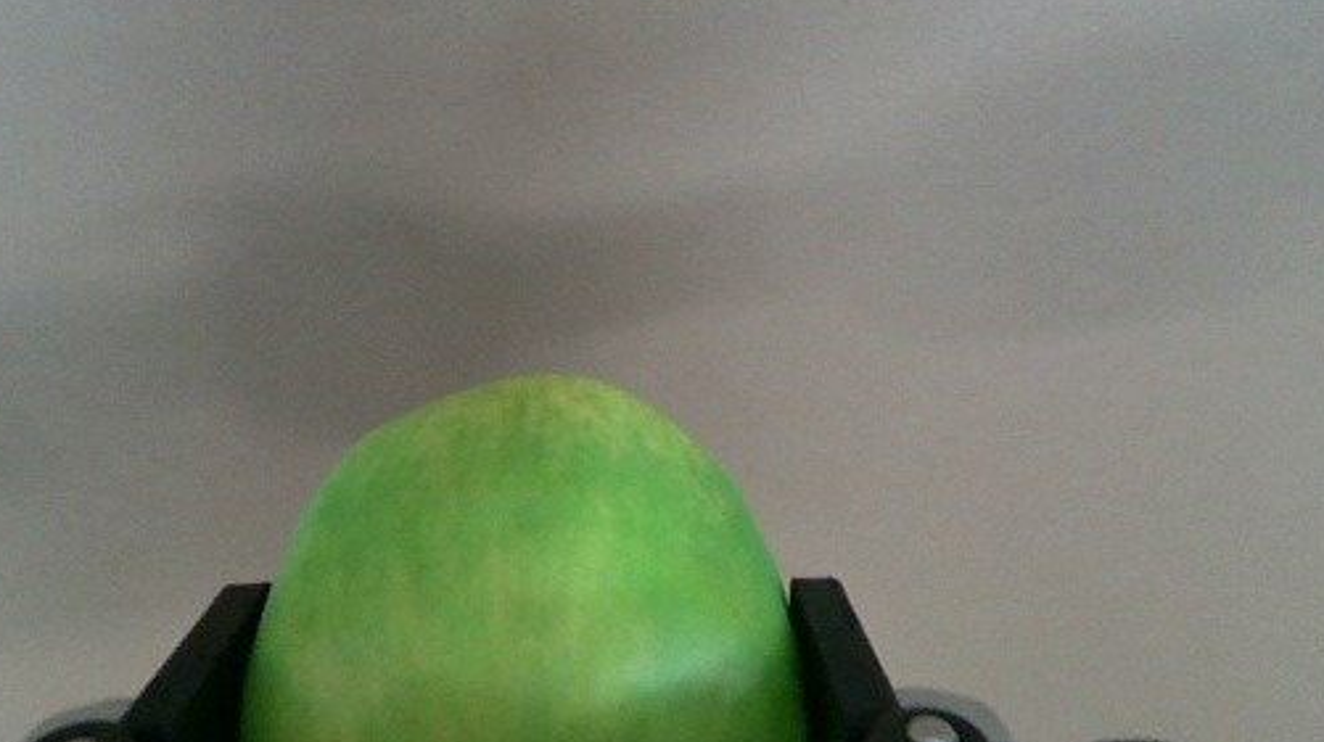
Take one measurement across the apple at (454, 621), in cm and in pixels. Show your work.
Actual size ~ 6.9 cm
Edges: (262, 621), (786, 621)
Size in pixels = 786 - 262 = 524 px
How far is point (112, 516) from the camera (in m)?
0.349
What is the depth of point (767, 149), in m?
0.276
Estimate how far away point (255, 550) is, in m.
0.354
